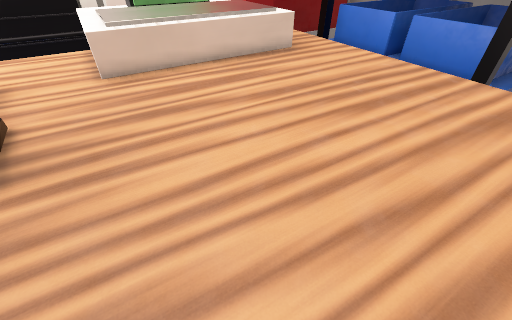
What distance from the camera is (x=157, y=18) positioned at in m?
0.609

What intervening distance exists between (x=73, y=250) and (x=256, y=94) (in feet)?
1.306

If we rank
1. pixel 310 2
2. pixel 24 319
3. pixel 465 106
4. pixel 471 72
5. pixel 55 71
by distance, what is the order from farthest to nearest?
pixel 310 2, pixel 471 72, pixel 55 71, pixel 465 106, pixel 24 319

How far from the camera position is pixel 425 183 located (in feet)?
1.030

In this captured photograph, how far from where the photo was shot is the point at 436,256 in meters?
0.236

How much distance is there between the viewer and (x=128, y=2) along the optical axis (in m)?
0.789

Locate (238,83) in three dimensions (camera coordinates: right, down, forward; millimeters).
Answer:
(-39, -171, 572)

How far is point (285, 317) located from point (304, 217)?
0.331ft

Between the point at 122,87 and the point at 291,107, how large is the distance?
1.206 ft

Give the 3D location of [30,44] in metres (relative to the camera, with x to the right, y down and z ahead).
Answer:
(-1.830, -0.937, 2.076)

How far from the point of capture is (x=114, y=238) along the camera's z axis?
0.824 ft

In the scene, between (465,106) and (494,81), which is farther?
(494,81)

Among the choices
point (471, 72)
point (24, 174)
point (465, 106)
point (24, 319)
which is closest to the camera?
point (24, 319)

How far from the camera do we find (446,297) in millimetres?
207

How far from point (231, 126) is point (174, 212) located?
0.190 meters

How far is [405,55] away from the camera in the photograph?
1.214 metres

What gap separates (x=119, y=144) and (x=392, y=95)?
51.3cm

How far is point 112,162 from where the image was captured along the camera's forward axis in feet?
1.136

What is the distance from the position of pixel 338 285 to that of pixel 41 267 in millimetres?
260

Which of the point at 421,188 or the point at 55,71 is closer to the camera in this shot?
the point at 421,188

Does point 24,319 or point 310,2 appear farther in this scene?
point 310,2

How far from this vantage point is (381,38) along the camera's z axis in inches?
50.67

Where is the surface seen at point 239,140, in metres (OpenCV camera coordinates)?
(-0.025, -0.030, 0.389)
